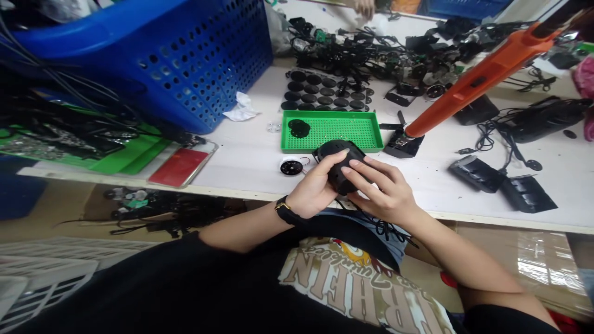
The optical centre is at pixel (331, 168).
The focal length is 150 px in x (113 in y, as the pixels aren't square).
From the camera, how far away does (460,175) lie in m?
0.370

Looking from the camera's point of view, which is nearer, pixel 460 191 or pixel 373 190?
pixel 373 190

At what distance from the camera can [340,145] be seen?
9.78 inches

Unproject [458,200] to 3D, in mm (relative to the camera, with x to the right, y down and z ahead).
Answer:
(308, 104, 361)

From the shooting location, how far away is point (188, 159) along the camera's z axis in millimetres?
382

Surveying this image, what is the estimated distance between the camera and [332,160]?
0.721ft

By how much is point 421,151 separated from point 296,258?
16.74 inches

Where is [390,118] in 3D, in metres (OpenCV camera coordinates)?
(0.178, -0.199, 0.452)

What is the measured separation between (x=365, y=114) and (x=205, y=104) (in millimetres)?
377

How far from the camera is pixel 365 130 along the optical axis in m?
0.410

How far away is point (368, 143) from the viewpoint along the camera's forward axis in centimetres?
39.4

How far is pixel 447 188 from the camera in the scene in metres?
0.373

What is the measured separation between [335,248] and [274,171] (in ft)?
0.790

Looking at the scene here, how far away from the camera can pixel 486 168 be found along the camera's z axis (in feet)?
1.218

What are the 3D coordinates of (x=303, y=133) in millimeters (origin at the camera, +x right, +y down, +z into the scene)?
(-73, -120, 386)

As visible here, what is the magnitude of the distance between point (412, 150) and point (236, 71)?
0.483m

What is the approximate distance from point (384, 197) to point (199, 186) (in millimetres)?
371

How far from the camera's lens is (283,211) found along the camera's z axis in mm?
204

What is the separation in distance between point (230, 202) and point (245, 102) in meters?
0.663
